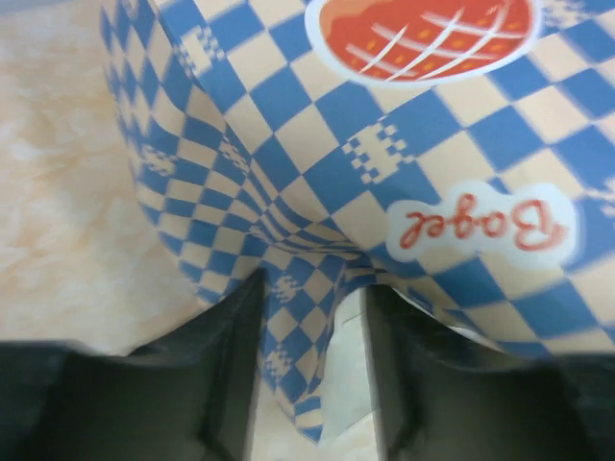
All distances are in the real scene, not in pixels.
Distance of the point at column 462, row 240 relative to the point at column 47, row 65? About 286 mm.
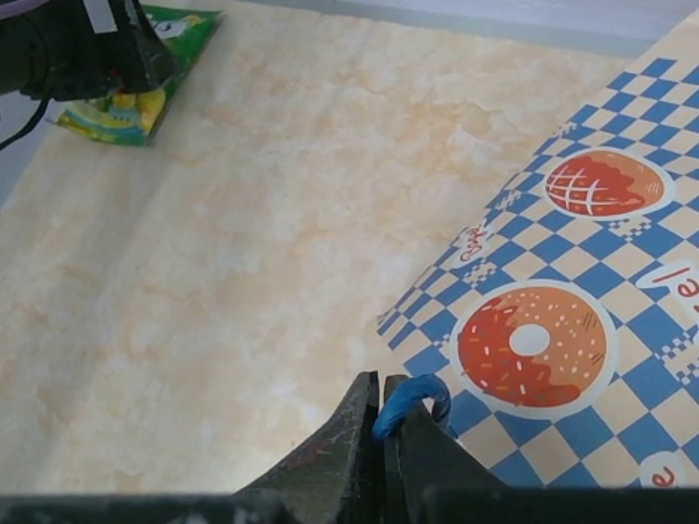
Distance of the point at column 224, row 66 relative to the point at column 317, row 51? About 103 mm.
